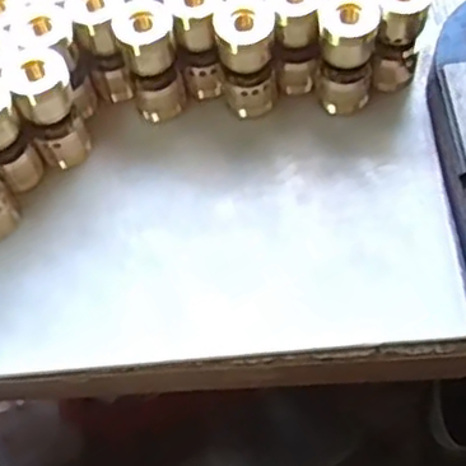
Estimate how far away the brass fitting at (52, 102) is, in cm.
58.9
